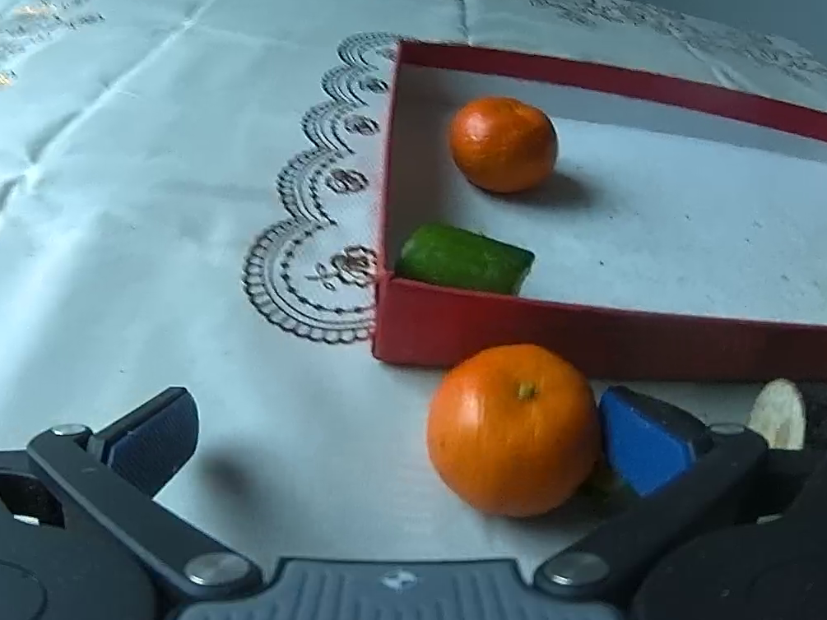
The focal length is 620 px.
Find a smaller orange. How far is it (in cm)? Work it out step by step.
Position in the image: (504, 143)
Edge pixels: (448, 146), (558, 146)
Size in pixels = 558 - 448 = 110 px
Physical size ≈ 4.5 cm
Distance from the camera = focal length · physical size / size in pixels = 620 · 4.5 / 110 = 25.4 cm
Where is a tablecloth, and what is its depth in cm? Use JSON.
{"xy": [87, 184], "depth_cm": 23.4}
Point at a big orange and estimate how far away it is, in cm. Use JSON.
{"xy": [513, 428], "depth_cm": 12.8}
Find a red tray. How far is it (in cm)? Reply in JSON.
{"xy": [663, 340], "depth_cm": 16.6}
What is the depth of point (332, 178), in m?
0.257
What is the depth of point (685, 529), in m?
0.067
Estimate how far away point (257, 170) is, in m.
0.255
